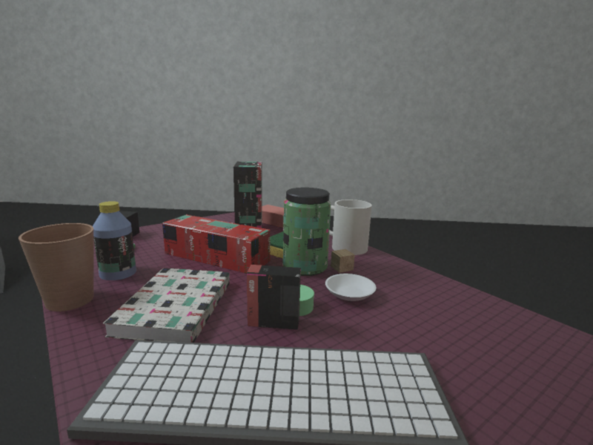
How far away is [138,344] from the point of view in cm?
42.5

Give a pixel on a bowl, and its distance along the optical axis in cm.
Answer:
(350, 286), 61.0 cm

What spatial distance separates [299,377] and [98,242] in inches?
16.71

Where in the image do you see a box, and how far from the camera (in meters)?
(273, 297), 0.479 meters

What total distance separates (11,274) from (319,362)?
2675mm

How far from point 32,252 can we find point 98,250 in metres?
0.126

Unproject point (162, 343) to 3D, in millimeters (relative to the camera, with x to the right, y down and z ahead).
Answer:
(-162, 147, 427)

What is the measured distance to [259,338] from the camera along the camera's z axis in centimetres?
47.0

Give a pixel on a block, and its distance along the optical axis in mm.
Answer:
[342, 260], 668 mm

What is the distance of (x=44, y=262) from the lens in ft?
1.591

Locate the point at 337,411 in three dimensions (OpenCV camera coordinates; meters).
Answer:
(0.039, 0.180, 0.337)

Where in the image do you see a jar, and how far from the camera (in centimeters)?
(306, 230), 62.2 centimeters

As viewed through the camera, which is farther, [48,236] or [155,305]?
[48,236]

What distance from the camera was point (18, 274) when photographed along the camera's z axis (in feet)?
7.548

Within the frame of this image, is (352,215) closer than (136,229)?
Yes

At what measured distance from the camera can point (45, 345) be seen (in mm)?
1623

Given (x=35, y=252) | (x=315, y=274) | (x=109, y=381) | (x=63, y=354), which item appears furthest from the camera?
(x=315, y=274)

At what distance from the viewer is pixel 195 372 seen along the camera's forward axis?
1.252 feet

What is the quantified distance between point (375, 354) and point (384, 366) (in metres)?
0.021

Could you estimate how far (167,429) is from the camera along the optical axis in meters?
0.317

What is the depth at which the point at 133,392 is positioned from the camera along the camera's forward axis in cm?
35.2
